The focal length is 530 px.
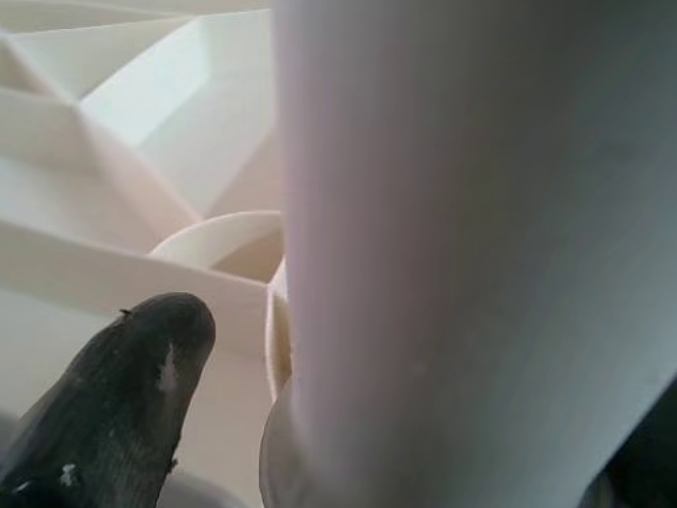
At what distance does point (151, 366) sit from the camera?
0.071 meters

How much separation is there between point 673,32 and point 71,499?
72mm

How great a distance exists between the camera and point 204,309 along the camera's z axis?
9.2 centimetres

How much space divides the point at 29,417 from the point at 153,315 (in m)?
0.023

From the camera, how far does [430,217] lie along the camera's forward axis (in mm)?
53

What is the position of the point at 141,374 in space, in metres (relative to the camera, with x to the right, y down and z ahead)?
(-0.026, 0.016, 0.069)

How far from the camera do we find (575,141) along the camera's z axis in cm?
4.7

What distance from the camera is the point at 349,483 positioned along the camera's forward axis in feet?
0.203

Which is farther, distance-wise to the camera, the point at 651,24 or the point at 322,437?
the point at 322,437

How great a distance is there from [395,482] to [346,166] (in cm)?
3.5

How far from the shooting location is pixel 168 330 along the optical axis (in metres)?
0.078

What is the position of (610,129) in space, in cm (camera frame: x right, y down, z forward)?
(2.3, -1.1, 4.6)

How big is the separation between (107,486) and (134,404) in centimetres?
1.0

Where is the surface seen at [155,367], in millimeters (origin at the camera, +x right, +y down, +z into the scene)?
(-25, 16, 72)

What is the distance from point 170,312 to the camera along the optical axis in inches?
3.25

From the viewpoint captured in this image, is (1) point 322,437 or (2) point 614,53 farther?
(1) point 322,437

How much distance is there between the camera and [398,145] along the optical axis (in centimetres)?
5.3

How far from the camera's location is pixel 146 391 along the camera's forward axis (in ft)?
0.225

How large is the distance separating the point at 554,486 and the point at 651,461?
0.50 inches

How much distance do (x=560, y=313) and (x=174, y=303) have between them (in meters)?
0.059
